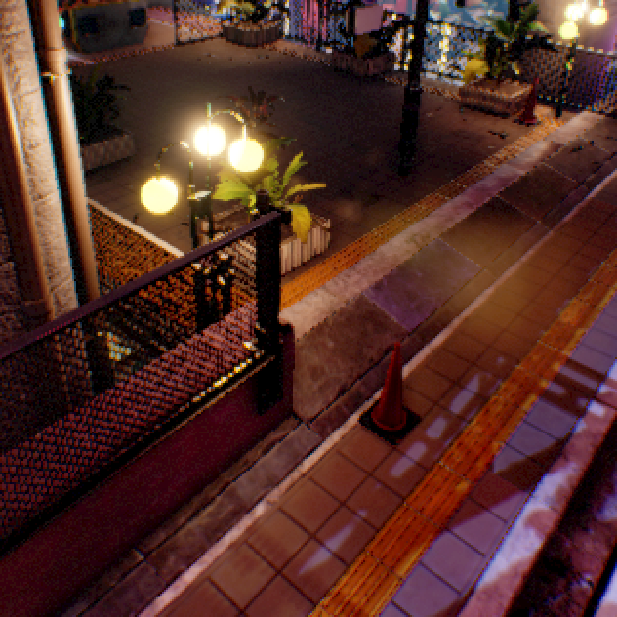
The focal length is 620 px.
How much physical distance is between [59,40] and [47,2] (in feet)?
0.93

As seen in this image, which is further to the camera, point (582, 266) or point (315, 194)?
point (315, 194)

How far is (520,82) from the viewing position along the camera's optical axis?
12.8 metres

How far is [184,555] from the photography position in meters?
4.69

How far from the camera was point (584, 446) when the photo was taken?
18.2 feet

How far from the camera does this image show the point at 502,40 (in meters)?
10.4

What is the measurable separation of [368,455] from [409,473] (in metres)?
0.35

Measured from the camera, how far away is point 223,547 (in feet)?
15.6

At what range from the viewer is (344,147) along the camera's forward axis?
32.9 ft

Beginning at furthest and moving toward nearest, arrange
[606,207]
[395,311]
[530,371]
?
[606,207] > [395,311] > [530,371]

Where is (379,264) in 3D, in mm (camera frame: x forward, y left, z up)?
(7186, -826, 549)

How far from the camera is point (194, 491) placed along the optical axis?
499cm

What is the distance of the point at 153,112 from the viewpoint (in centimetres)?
1105

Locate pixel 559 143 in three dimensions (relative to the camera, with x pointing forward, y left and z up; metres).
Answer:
(10.28, -4.31, 2.85)

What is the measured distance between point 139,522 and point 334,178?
5.79 m

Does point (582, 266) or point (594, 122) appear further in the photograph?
point (594, 122)

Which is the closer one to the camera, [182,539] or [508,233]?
[182,539]

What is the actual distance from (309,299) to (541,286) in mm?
2831

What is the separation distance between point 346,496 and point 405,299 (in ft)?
7.98

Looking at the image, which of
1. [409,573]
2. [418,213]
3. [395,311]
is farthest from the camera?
[418,213]

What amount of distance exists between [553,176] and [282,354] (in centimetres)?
646

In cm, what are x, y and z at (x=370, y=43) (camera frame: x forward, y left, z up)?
(1237, -131, 560)

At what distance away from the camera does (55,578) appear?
4.20 metres
